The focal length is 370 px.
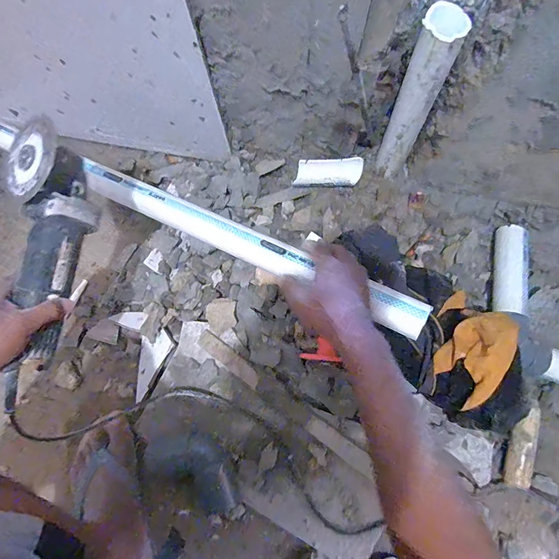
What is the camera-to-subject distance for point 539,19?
0.364 metres

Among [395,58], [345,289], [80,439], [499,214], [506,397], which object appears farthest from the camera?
[499,214]

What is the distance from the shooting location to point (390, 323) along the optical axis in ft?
1.543

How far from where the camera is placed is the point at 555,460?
569mm

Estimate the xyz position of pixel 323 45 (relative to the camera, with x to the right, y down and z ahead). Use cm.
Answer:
(5.1, -27.4, 43.7)

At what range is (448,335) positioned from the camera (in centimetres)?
53.1

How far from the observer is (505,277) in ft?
1.980

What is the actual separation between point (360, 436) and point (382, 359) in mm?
116

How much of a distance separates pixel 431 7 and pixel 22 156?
0.485 m

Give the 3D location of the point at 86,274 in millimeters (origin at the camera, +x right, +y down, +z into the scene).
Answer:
(-352, -9, 680)

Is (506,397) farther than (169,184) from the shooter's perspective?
No

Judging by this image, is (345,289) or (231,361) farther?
(231,361)

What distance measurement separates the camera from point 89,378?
0.631 m

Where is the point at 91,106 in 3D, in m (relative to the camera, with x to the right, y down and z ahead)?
(-0.323, -0.297, 0.640)

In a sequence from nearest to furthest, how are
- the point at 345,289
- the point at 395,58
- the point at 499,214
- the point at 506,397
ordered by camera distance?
1. the point at 345,289
2. the point at 395,58
3. the point at 506,397
4. the point at 499,214

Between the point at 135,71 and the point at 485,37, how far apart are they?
1.459ft

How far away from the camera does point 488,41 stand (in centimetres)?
41.0

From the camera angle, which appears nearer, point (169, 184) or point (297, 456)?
point (297, 456)

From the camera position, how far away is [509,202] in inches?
26.14

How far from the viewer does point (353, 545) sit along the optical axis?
53.6cm

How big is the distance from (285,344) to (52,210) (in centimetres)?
34.9

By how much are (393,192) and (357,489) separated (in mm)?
480

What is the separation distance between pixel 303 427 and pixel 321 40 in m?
0.512
